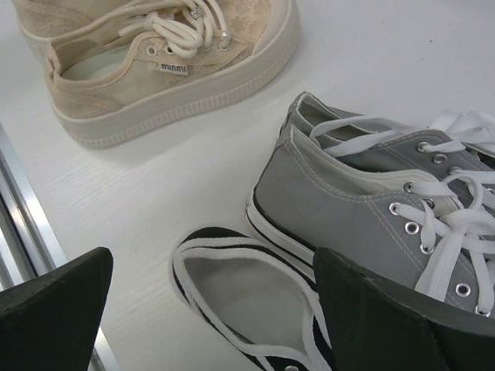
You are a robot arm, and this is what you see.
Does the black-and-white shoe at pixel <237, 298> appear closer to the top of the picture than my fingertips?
No.
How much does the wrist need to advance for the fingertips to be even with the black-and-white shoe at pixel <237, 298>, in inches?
Approximately 2.0 inches.
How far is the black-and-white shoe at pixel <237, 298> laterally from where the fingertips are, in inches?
Looks like 0.8 inches right.
